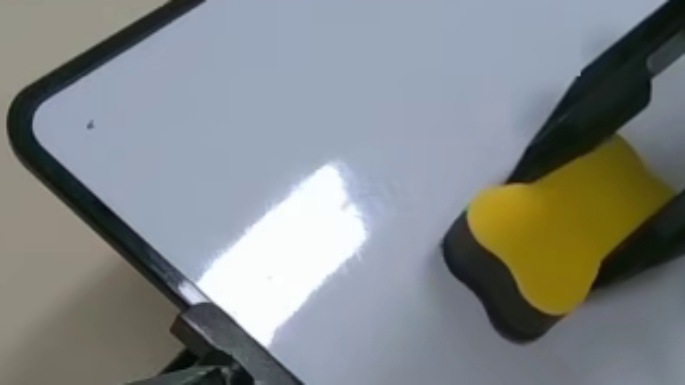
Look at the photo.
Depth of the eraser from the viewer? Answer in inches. 8.9 in
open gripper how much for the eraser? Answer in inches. 1.2 in
